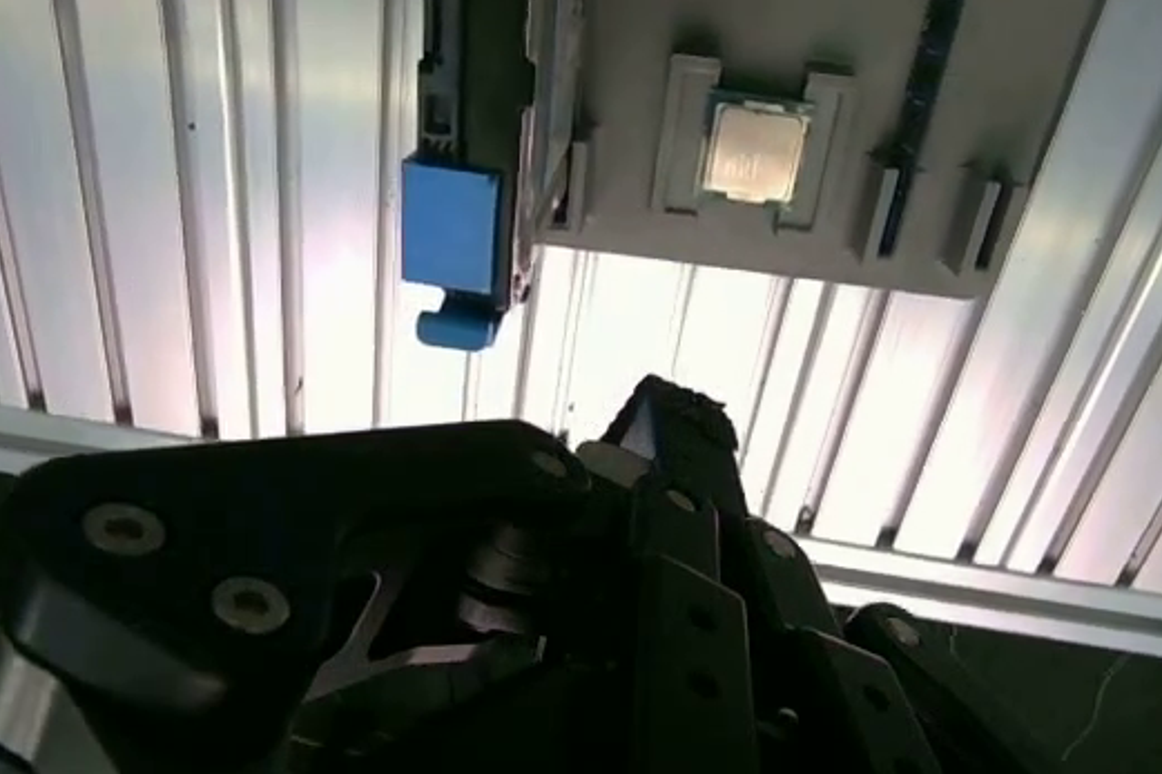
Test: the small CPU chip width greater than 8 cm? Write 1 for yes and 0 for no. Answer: 0
